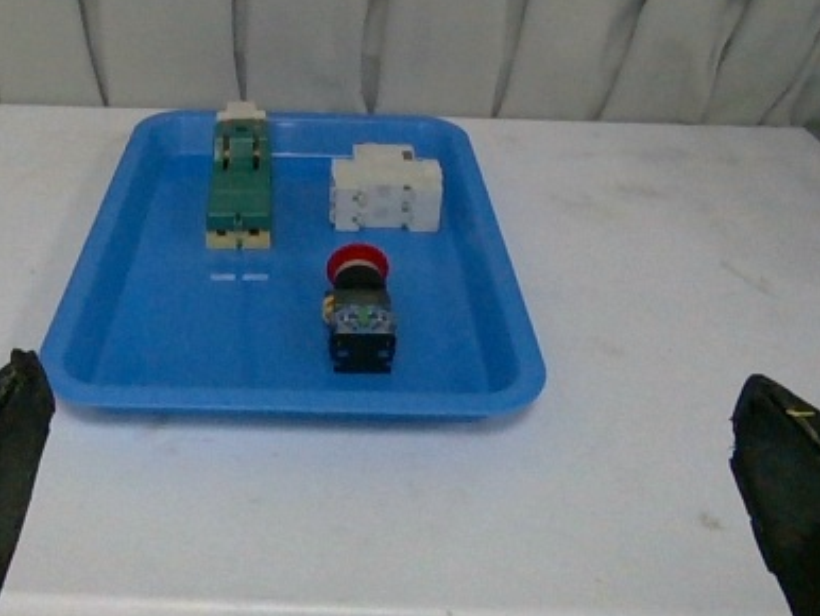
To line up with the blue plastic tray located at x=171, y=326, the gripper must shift left.
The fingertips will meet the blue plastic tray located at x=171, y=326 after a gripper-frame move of 87 mm to the left, 258 mm down and 325 mm forward.
